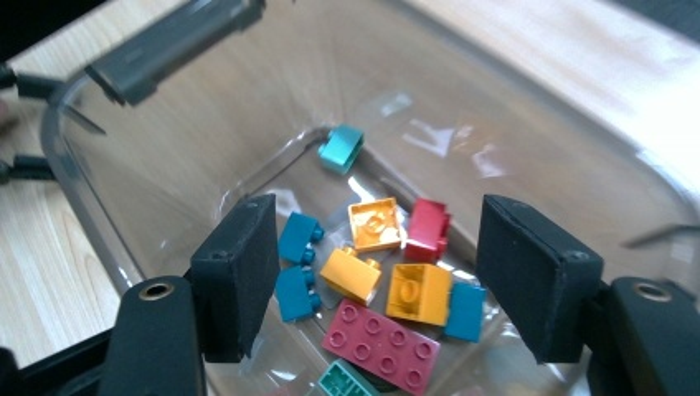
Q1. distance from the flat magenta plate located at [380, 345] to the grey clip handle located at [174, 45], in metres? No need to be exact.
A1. ~0.20 m

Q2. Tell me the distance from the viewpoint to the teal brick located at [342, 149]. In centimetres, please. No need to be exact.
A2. ~26 cm

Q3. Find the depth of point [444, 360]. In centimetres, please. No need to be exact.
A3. ~22 cm

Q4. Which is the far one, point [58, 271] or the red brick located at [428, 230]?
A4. point [58, 271]

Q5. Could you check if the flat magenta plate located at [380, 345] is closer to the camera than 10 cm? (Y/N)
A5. N

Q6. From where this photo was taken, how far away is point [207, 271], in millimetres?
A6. ~69 mm

